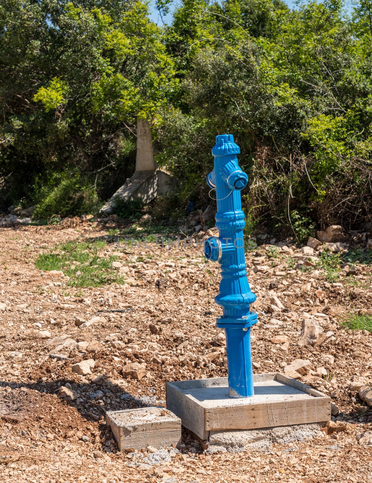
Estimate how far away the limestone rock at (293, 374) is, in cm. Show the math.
Opposite edges: (284, 372), (300, 377)
Real span ≈ 12.9 cm
Span in pixels = √((300 - 284)² + (377 - 372)²) = 17 px
Focal length ≈ 500 px
Distance = focal length · real span / span in pixels = 500 · 12.9 / 17 = 379.4 cm
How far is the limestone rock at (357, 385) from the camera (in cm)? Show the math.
Opposite edges: (348, 386), (366, 383)
Real span ≈ 12.8 cm
Span in pixels = √((366 - 348)² + (386 - 383)²) = 18 px
Distance = focal length · real span / span in pixels = 500 · 12.8 / 18 = 355.6 cm
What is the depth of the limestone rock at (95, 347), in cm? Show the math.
Opposite edges: (85, 348), (103, 348)
Real span ≈ 15.2 cm
Span in pixels = 103 - 85 = 18 px
Distance = focal length · real span / span in pixels = 500 · 15.2 / 18 = 422.2 cm
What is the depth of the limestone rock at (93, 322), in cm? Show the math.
Opposite edges: (79, 327), (107, 320)
Real span ≈ 28.6 cm
Span in pixels = √((107 - 79)² + (327 - 320)²) = 29 px
Distance = focal length · real span / span in pixels = 500 · 28.6 / 29 = 493.1 cm
